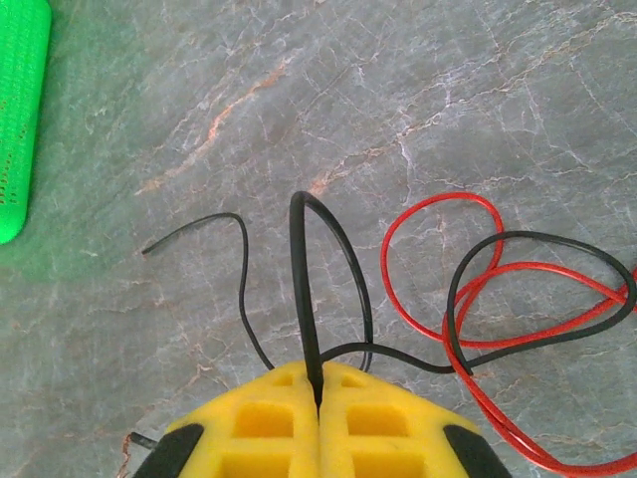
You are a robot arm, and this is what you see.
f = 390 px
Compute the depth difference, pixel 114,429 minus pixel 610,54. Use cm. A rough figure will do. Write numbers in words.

twelve centimetres

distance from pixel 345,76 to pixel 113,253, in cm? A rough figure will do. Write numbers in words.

twenty-five centimetres

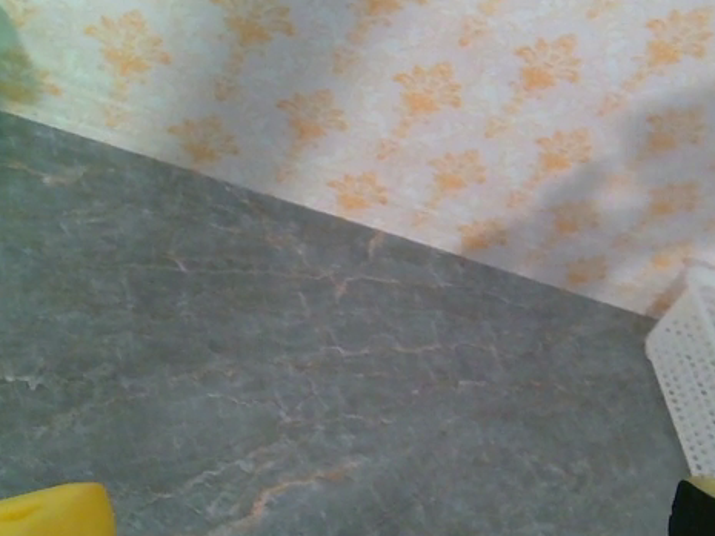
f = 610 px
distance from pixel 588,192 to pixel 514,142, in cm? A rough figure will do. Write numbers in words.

eleven centimetres

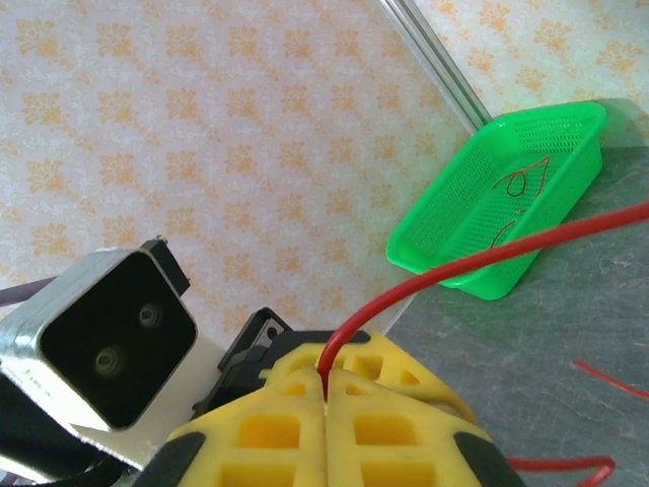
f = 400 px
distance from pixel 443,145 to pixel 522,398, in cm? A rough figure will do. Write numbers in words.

fifty-one centimetres

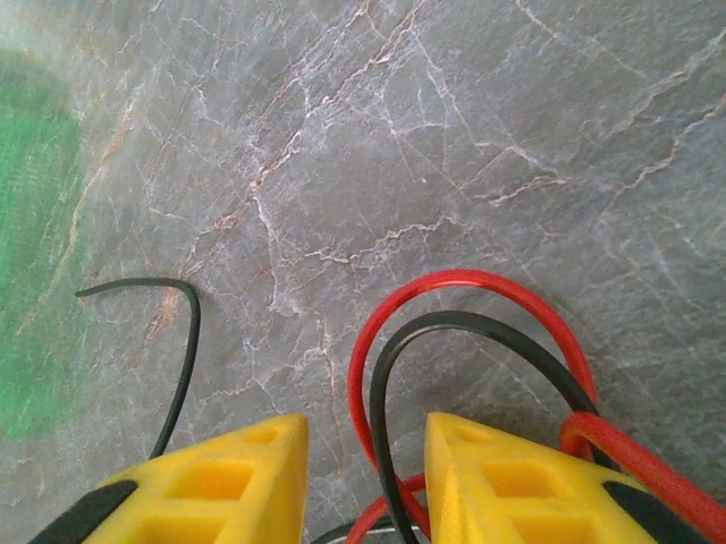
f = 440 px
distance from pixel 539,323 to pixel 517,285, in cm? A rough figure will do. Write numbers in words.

one centimetre

